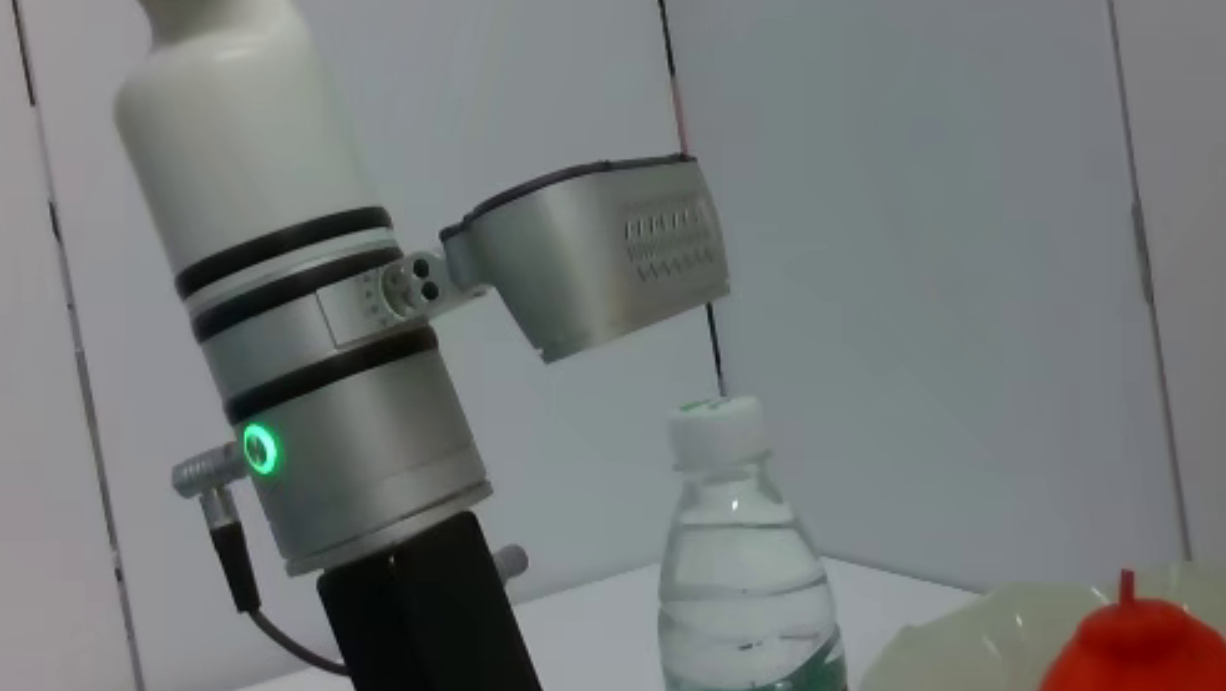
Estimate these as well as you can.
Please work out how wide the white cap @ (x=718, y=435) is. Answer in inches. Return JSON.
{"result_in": 1.2}

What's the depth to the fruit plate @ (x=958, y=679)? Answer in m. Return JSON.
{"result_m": 0.606}

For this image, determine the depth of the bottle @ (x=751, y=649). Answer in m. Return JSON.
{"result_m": 0.479}

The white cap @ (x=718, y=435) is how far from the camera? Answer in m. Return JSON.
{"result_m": 0.485}

